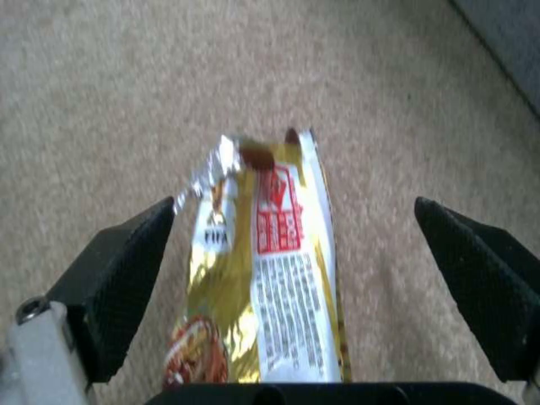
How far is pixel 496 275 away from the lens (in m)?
0.078

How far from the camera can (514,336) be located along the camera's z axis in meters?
0.073

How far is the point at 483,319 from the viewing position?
0.083 m

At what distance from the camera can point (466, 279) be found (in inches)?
3.54

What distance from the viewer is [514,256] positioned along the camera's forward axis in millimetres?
79

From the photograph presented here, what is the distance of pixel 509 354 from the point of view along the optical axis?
0.074 metres

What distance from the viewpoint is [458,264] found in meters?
0.093

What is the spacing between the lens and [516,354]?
2.86 inches
